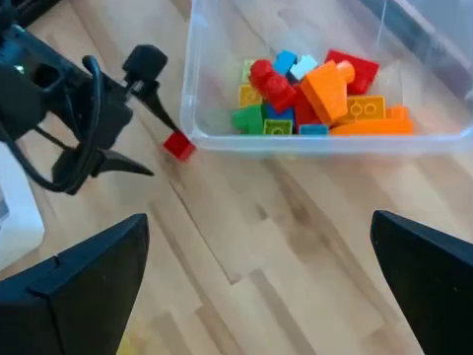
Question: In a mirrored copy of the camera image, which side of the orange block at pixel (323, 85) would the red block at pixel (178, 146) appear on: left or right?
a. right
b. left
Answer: a

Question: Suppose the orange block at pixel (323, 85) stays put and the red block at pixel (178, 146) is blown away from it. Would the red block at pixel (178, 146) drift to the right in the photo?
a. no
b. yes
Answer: a

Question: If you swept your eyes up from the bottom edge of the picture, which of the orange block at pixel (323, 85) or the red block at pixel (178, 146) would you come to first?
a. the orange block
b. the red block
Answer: b

